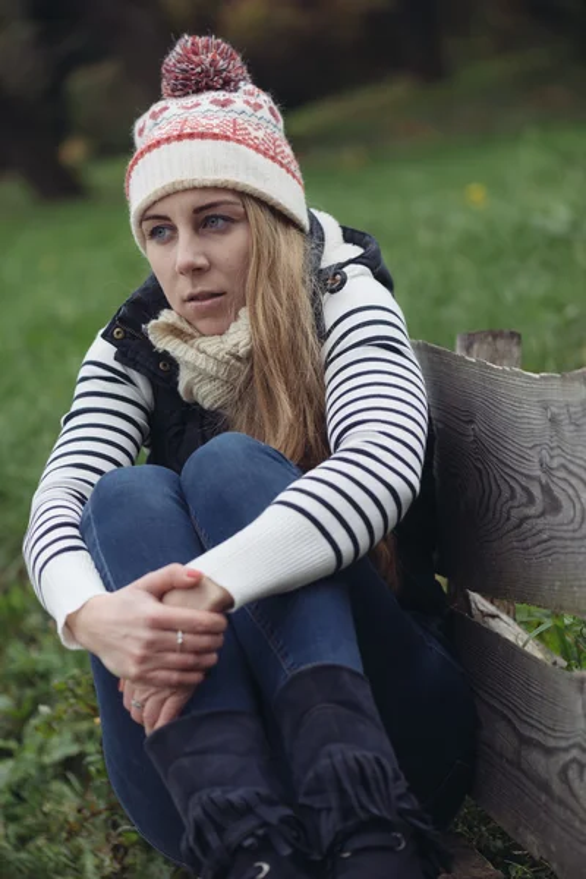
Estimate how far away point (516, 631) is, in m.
2.652
